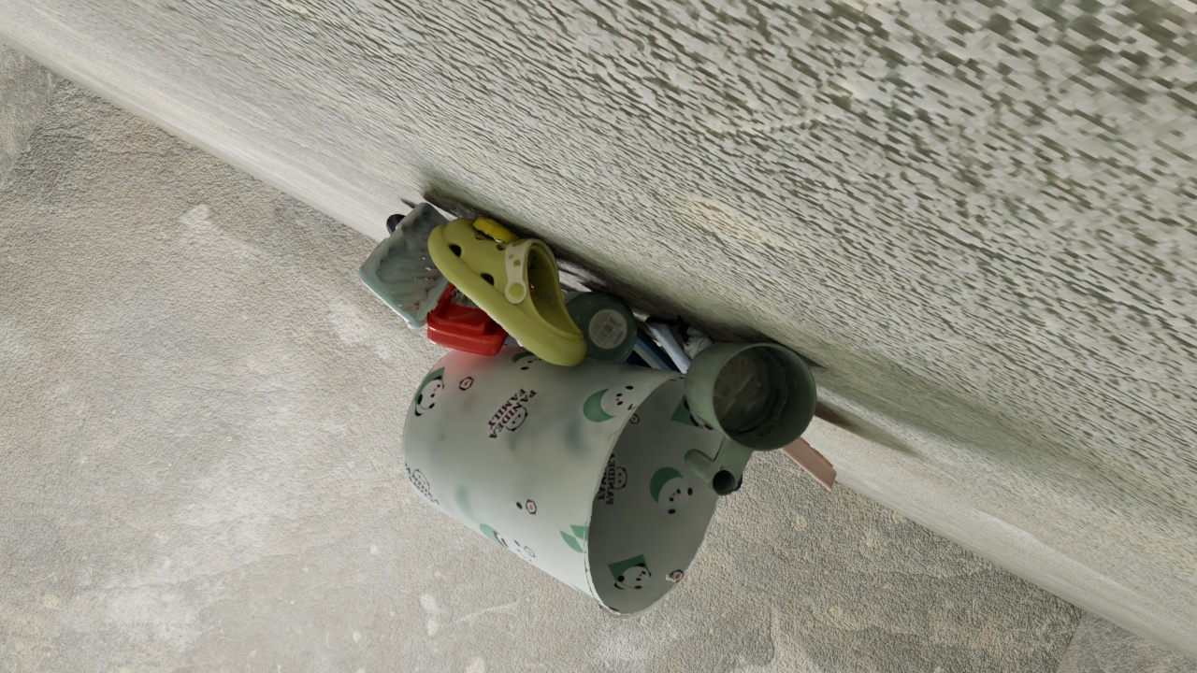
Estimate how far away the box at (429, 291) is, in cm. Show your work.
Edge pixels: (414, 208), (492, 355)
Real size parallel to the image plane ≈ 16.9 cm
Size in pixels = √((492 - 414)² + (355 - 208)²) = 166 px
Focal length ≈ 860 px
Distance from the camera = focal length × real size / size in pixels = 860 × 16.9 / 166 = 87.6 cm
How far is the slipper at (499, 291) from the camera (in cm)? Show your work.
Edge pixels: (435, 227), (585, 358)
Real size parallel to the image plane ≈ 18.1 cm
Size in pixels = √((585 - 435)² + (358 - 227)²) = 199 px
Distance from the camera = focal length × real size / size in pixels = 860 × 18.1 / 199 = 78.2 cm
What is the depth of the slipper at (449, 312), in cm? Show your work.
Edge pixels: (479, 217), (479, 354)
Real size parallel to the image plane ≈ 17.9 cm
Size in pixels = 354 - 217 = 137 px
Distance from the camera = focal length × real size / size in pixels = 860 × 17.9 / 137 = 112.4 cm
